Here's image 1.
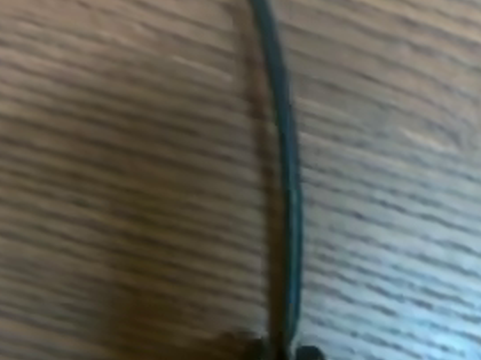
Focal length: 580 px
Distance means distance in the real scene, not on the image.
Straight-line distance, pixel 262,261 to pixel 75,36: 5.9 cm.
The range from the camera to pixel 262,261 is 10.8 cm.
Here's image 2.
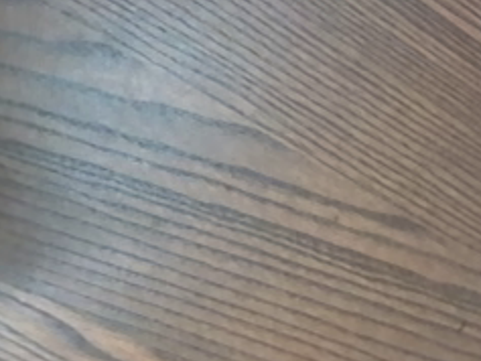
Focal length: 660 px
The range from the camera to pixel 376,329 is 37.4 cm.
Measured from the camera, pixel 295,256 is 34.8 cm away.
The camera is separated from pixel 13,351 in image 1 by 10.7 cm.
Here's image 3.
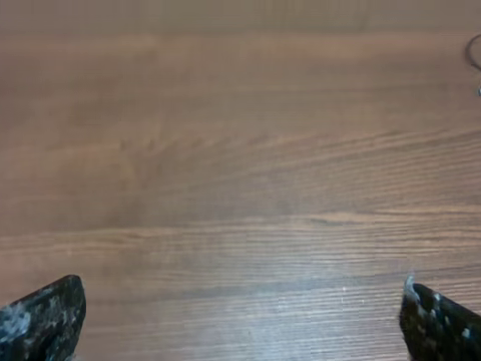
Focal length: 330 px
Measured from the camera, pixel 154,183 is 37.8 cm away.
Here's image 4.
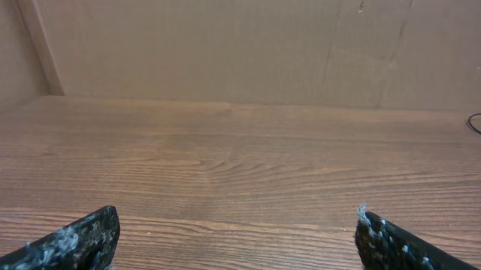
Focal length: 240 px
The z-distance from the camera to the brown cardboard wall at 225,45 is 55.5 cm.
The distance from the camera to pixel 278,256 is 26.2 cm.
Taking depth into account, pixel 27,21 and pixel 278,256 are 71.4 cm apart.
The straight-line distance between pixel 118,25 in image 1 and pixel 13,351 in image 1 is 6.5 cm.
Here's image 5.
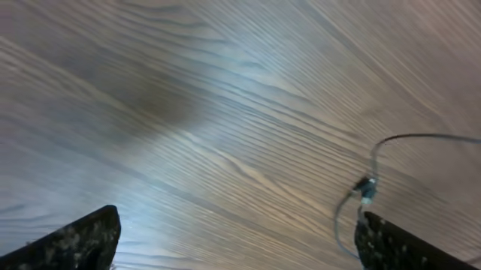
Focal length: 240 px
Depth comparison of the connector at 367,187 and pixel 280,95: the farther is the connector at 367,187.
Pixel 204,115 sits 30.1 cm from the camera.
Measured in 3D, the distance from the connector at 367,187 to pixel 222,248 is 24.9 cm.
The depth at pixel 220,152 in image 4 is 42.9 cm.
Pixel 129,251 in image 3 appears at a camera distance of 32.9 cm.
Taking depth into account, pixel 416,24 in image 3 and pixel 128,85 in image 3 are 52.3 cm apart.
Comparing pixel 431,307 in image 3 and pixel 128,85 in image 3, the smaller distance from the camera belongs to pixel 431,307 in image 3.
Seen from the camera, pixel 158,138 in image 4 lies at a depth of 46.6 cm.
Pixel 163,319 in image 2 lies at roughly 32.4 cm from the camera.
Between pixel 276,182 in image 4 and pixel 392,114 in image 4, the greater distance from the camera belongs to pixel 392,114 in image 4.
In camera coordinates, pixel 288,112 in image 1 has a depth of 10.8 cm.
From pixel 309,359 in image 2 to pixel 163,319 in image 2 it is 8.7 cm.
